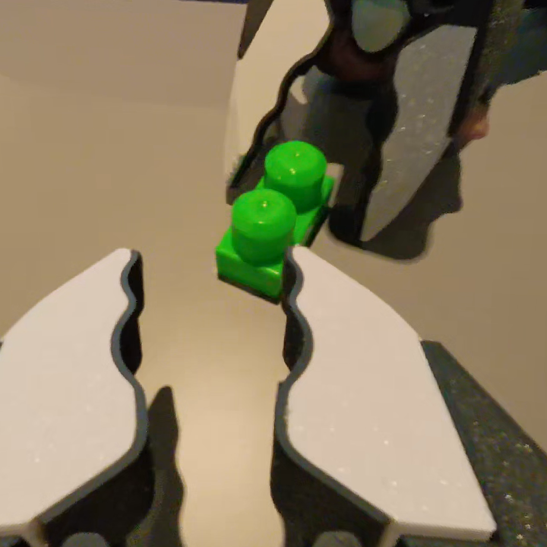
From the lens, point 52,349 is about 9 cm away.
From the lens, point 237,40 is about 32 cm away.
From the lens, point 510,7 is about 20 cm away.
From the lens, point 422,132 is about 21 cm away.
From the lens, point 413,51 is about 21 cm away.
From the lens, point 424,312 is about 22 cm away.
